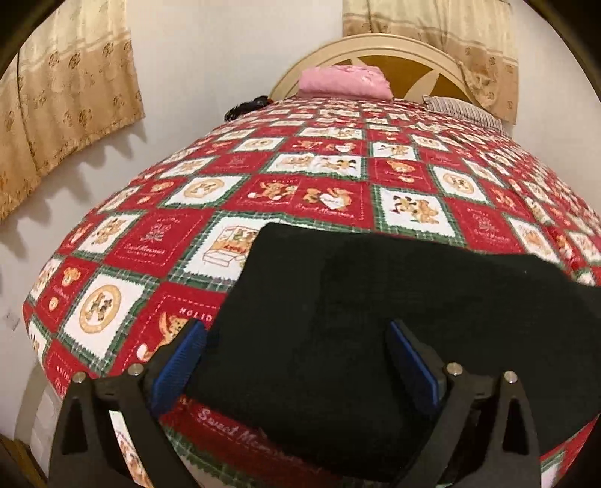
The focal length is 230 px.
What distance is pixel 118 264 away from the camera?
0.567 ft

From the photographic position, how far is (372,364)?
9.2 cm

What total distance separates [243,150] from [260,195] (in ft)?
0.60

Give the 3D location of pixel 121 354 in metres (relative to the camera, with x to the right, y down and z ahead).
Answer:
(-0.116, 0.066, 0.112)

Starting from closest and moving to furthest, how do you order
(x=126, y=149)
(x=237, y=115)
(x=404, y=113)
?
1. (x=404, y=113)
2. (x=126, y=149)
3. (x=237, y=115)

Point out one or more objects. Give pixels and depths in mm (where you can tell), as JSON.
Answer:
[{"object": "striped pillow", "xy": [462, 109], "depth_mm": 942}, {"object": "pink folded cloth", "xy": [346, 81], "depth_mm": 1003}, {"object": "cream headboard", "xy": [394, 53]}]

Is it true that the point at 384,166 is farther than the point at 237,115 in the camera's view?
No

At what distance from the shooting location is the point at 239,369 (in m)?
0.09

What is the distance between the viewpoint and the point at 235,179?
0.913 feet

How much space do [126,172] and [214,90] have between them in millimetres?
1012

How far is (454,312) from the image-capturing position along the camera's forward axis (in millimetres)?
107

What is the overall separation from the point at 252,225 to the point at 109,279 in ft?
0.48

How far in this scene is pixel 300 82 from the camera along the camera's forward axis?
1.06 meters

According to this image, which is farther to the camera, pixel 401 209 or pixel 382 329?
pixel 401 209

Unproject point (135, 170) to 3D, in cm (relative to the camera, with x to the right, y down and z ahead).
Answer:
(-89.4, -48.0, 101.0)

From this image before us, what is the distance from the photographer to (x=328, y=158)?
317mm

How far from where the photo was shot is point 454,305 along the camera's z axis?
109 millimetres

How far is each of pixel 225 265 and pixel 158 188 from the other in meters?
0.22
